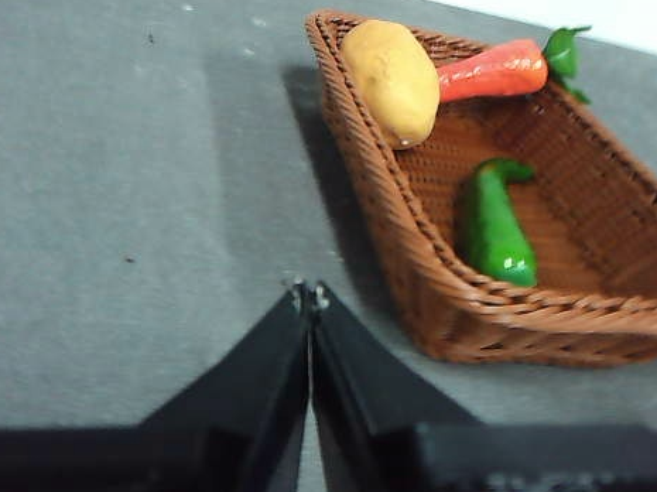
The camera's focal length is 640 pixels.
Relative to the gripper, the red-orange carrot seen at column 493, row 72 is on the right.
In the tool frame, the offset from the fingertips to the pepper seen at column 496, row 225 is 9.5 cm right, 6.8 cm down and 18.3 cm forward.
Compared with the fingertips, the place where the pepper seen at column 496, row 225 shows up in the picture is higher.
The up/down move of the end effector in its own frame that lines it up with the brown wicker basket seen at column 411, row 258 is 4.9 cm down.
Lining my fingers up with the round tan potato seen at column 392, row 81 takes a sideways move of 4.9 cm right.
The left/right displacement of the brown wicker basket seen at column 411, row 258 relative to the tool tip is 4.1 cm right.
